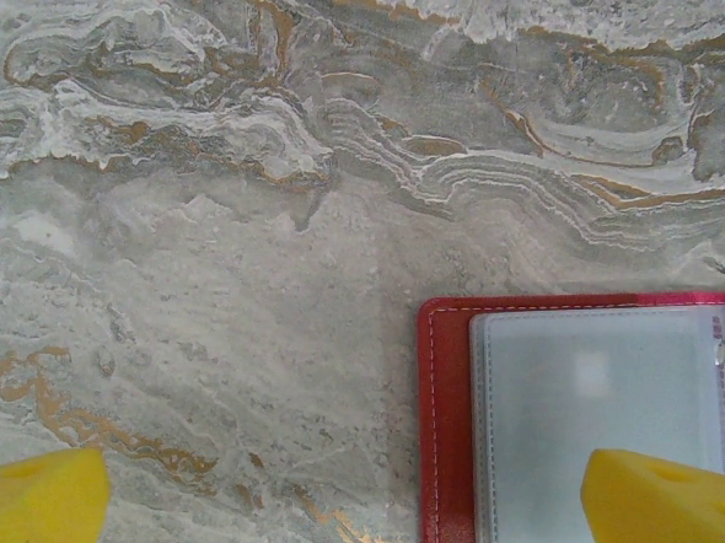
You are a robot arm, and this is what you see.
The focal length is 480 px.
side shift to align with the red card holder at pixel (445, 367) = 0.026 metres to the right
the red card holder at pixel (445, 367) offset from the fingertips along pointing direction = 0.035 metres
